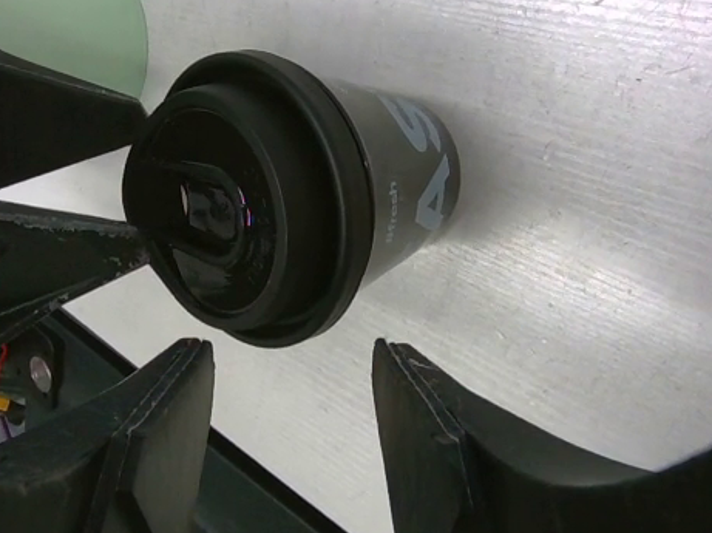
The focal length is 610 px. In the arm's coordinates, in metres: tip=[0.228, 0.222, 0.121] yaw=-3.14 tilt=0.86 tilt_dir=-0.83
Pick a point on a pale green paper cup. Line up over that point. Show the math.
Pale green paper cup: at (56, 6)
Where the gripper would land: (330, 302)
Gap right in the picture ≈ -0.205 m
Gap up in the picture ≈ 0.092 m
Picture right, in the arm's axes = (cos(yaw), sin(yaw)) = (cos(-3.14), sin(-3.14)) = (-1.000, -0.002)
Picture up, in the arm's axes = (-sin(yaw), cos(yaw)) = (0.002, -1.000)
Move = gap right × picture right + gap up × picture up = -0.205 × (-1.000, -0.002) + 0.092 × (0.002, -1.000) = (0.205, -0.092) m
Goal = tip + move = (0.228, 0.222) + (0.205, -0.092) = (0.433, 0.130) m
Distance to move = √(0.205² + (-0.092)²) = 0.225 m
Lined up before the move (within 0.02 m)? 0.225 ≥ 0.02, so no
